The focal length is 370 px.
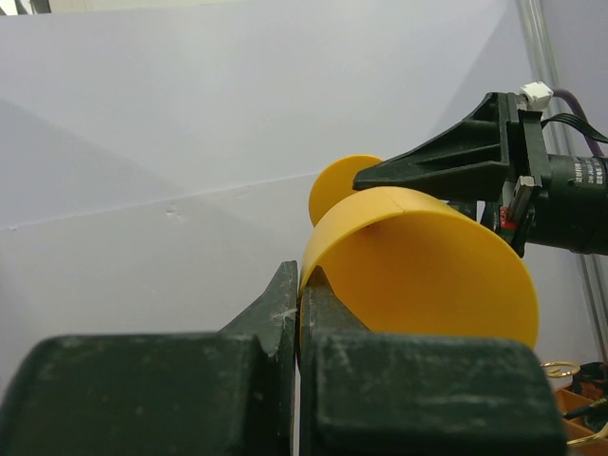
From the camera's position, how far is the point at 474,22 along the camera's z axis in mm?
801

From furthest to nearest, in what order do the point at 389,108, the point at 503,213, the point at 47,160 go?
the point at 389,108 → the point at 47,160 → the point at 503,213

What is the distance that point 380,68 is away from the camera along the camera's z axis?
2.451ft

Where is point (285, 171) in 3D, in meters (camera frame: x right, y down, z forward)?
(-0.035, -0.109, 0.694)

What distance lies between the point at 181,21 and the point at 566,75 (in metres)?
0.79

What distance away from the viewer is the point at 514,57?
821 mm

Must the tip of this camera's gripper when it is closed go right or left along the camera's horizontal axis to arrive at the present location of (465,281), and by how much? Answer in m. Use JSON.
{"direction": "right", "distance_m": 0.067}

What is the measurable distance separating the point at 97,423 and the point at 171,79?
71.9 centimetres

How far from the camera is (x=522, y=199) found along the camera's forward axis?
192mm

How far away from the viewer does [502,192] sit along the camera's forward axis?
204 millimetres

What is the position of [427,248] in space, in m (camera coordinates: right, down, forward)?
(0.052, 0.008, 0.159)

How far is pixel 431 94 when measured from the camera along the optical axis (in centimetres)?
77.1

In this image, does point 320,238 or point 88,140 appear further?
point 88,140

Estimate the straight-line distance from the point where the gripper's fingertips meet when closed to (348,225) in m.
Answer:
0.04

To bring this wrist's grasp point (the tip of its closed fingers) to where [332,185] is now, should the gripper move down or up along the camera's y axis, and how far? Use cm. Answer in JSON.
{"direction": "up", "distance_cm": 4.9}

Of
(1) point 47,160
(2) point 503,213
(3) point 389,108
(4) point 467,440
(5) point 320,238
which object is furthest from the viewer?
(3) point 389,108

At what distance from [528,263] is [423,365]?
90.9 centimetres

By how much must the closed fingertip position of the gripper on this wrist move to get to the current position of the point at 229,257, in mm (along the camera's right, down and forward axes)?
(-130, 33, 513)

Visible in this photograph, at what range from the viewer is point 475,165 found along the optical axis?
198mm

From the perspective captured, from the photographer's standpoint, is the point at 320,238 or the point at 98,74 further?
the point at 98,74

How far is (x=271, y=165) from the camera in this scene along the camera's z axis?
0.69m

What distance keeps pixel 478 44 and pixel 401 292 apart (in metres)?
0.84

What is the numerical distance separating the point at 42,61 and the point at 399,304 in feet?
2.36

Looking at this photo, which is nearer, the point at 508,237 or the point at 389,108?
the point at 508,237

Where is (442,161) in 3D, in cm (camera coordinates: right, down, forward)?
(8.1, -4.0, 21.7)

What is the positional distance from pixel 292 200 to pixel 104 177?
1.064 ft

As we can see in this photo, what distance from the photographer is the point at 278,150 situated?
69.3cm
